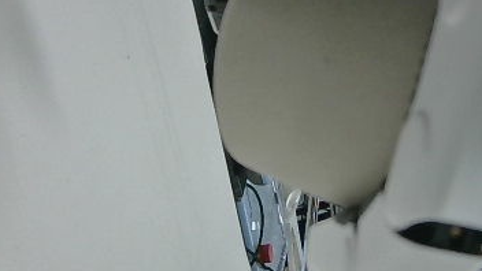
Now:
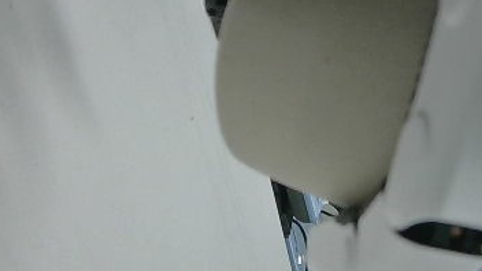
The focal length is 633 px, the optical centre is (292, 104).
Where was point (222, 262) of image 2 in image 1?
[157, 217]
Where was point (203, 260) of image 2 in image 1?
[133, 214]
